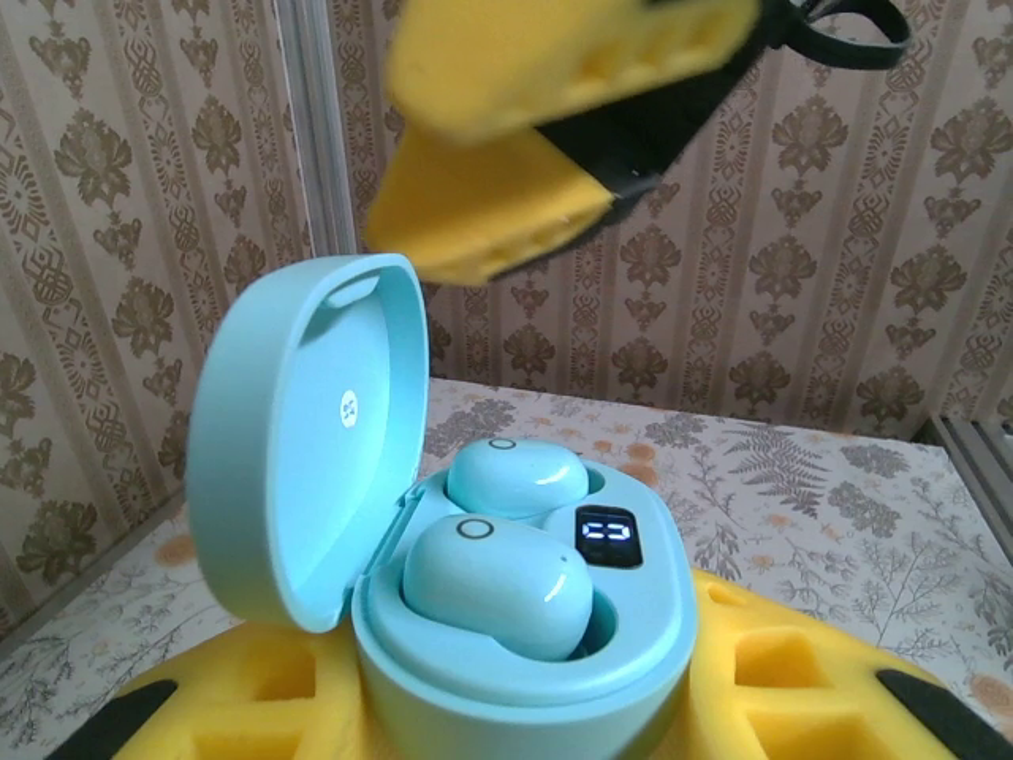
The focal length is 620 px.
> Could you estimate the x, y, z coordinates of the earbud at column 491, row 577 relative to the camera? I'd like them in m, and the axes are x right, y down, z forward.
(-0.002, 0.020, 0.063)
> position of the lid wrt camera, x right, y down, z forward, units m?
(-0.024, 0.005, 0.073)
